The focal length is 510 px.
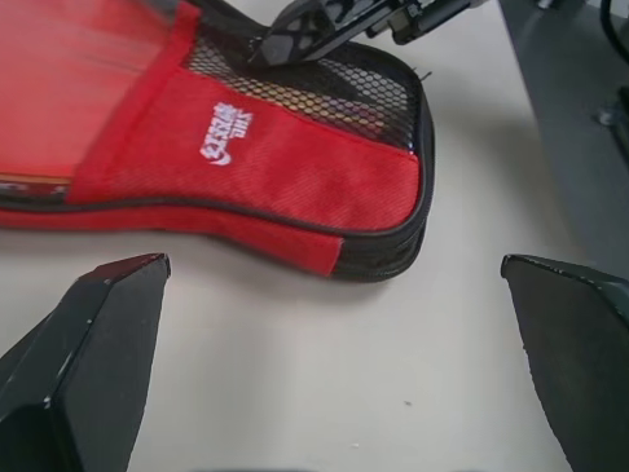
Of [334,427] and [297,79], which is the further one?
[297,79]

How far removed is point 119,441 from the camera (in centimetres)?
7.3

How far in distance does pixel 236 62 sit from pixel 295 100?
3.5 centimetres

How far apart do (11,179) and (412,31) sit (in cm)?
18.4

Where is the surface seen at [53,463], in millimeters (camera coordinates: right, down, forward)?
(-32, 28, 60)

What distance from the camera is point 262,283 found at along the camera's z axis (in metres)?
0.199

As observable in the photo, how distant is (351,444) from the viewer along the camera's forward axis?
6.72 inches

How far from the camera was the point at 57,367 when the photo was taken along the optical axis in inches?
2.36

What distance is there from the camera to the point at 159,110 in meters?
0.202

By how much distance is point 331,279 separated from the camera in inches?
8.29

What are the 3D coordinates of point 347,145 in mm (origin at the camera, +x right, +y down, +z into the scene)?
(14, -39, 218)

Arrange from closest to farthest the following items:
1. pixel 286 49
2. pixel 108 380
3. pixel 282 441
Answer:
1. pixel 108 380
2. pixel 282 441
3. pixel 286 49

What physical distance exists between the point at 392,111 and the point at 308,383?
13.3 centimetres

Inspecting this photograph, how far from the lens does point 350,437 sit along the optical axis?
0.565ft

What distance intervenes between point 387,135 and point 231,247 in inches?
3.47

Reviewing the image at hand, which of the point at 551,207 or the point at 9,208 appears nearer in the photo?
the point at 9,208

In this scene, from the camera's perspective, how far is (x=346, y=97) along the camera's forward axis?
240 mm

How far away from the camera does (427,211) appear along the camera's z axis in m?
0.212

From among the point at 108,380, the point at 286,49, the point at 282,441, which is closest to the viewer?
the point at 108,380

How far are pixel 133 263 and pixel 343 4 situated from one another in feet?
0.578

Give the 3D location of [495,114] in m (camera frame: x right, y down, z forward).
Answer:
(0.116, -0.079, 0.330)

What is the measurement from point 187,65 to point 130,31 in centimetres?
3.2

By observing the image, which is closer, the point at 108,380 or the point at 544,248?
the point at 108,380
